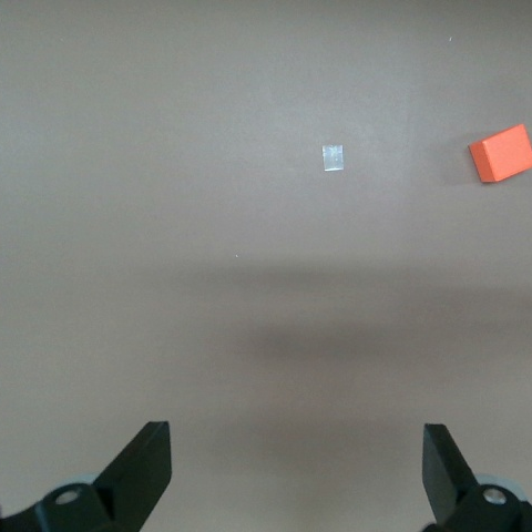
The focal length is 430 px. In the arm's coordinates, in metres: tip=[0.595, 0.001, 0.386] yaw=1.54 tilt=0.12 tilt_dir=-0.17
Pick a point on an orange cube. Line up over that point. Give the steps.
Orange cube: pixel (502, 155)
Spot straight below the gripper: (321, 256)
Gap right in the picture ≈ 0.205 m
Gap up in the picture ≈ 0.118 m
Picture right, in the arm's axes = (cos(yaw), sin(yaw)) = (cos(1.54), sin(1.54)) = (0.031, 1.000)
Picture up, in the arm's axes = (-sin(yaw), cos(yaw)) = (-1.000, 0.031)
Move = gap right * picture right + gap up * picture up = 0.205 * (0.031, 1.000) + 0.118 * (-1.000, 0.031) = (-0.112, 0.209) m
Target = tip + move = (0.595, 0.001) + (-0.112, 0.209) = (0.483, 0.210) m
Distance to move = sqrt((-0.112)^2 + 0.209^2) = 0.237 m
Already lined up (within 0.02 m)? 0.237 >= 0.02, so no
